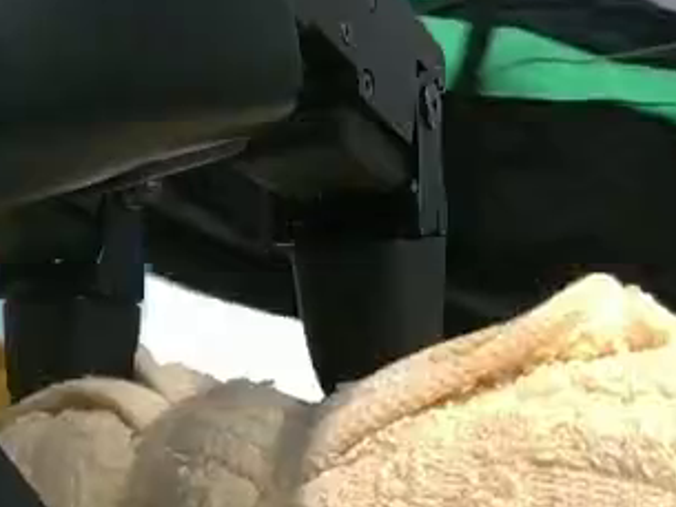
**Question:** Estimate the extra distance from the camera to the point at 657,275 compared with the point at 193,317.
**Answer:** 29.3 cm

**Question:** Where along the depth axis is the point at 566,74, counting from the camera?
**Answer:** 82.1 cm

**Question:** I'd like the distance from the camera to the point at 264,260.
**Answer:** 84.5 cm

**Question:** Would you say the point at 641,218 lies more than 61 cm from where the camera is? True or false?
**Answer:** true

